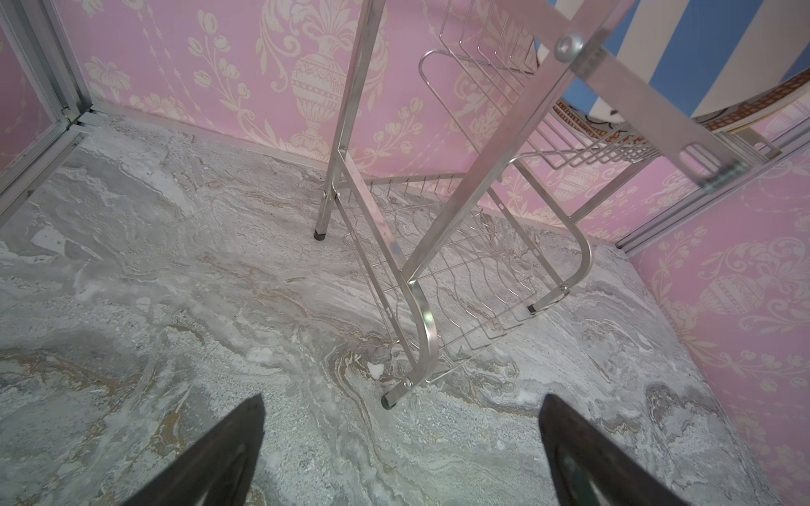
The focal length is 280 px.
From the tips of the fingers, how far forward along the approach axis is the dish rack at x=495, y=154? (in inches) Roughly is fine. 4 in forward.
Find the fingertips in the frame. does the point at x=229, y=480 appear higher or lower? In the frame, the point at x=229, y=480 appears lower than the fingertips.
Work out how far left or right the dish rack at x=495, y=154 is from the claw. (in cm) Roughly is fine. Best guess: 5 cm to the right.
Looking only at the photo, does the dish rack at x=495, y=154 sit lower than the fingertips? No.
